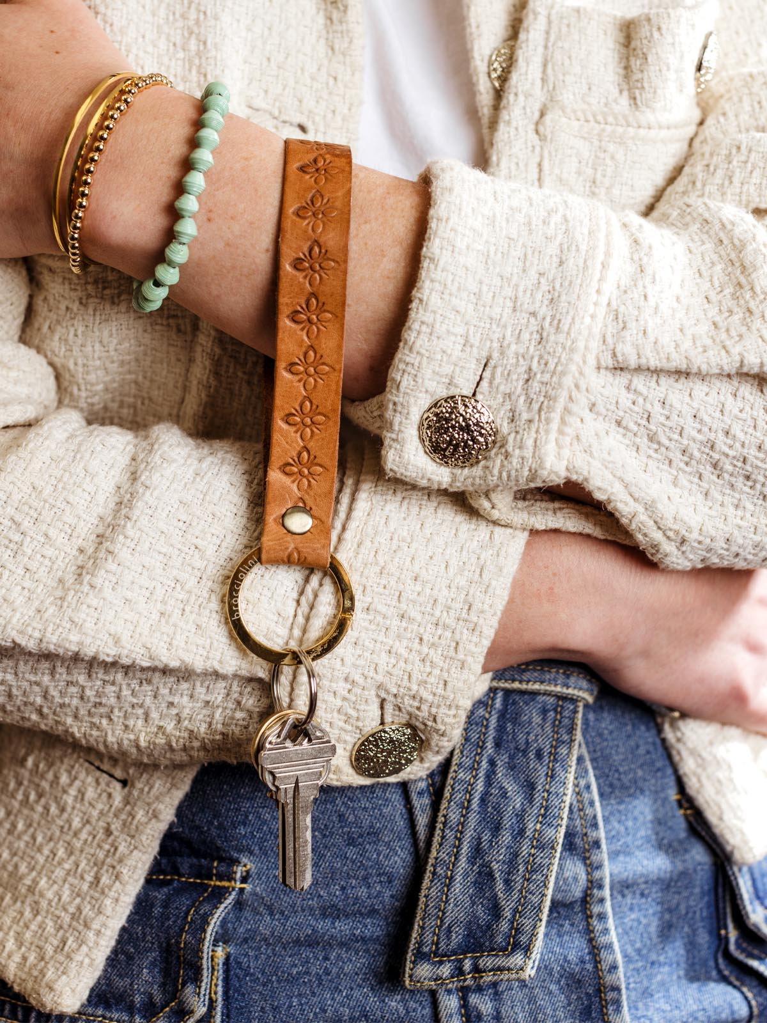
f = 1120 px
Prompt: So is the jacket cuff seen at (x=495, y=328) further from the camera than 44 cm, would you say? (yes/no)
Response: no

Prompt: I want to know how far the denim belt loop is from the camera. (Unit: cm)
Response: approx. 41.5 cm

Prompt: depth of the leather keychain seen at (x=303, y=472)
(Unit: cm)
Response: approx. 35.6 cm

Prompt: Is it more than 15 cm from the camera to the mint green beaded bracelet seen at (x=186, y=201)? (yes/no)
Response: yes

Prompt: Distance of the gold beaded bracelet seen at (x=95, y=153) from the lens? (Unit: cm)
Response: approx. 33.9 cm

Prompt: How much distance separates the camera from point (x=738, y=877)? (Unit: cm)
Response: approx. 46.8 cm

